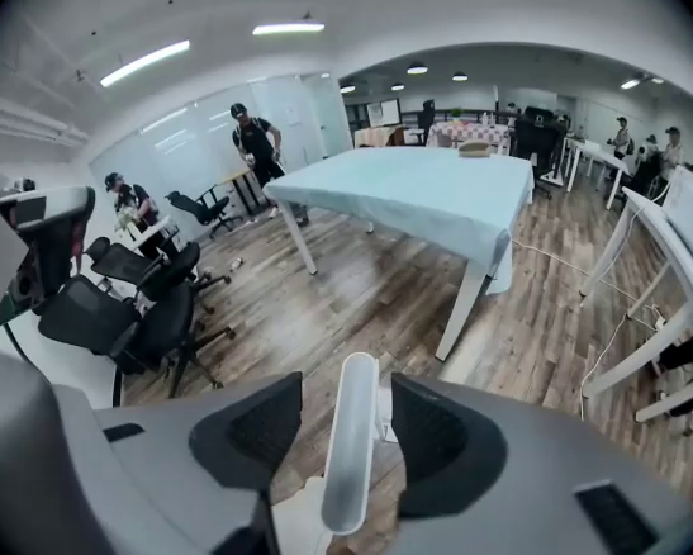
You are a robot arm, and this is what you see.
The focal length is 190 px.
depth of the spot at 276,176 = 2.33 m
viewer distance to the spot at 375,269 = 1.41 m
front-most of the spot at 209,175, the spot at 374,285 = the spot at 374,285
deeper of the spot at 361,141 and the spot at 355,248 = the spot at 361,141
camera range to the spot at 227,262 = 2.00 m
